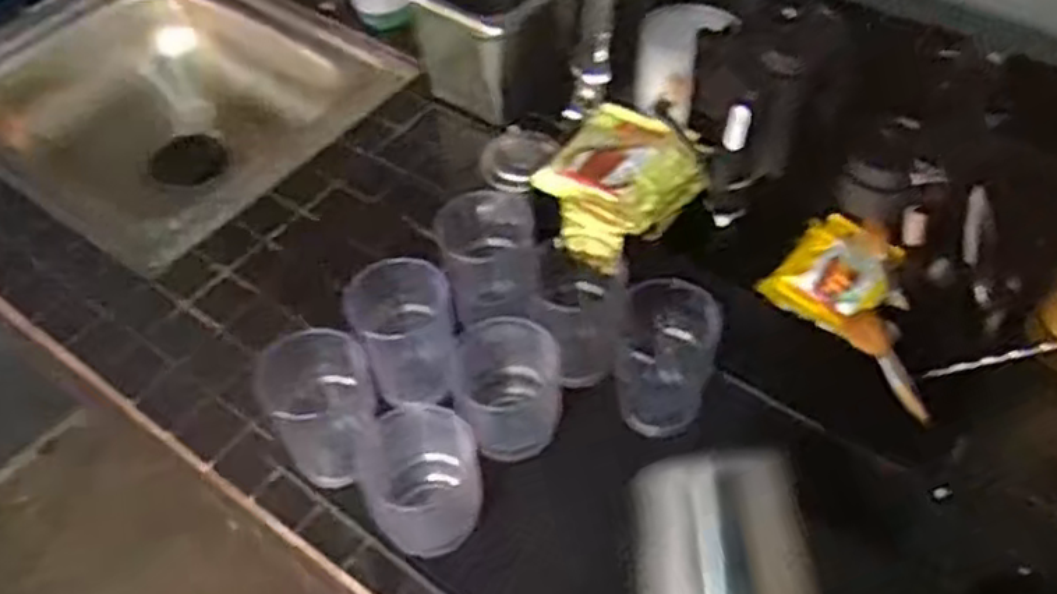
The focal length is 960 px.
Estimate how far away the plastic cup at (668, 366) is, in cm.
75.7
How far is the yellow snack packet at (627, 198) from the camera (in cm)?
82.5
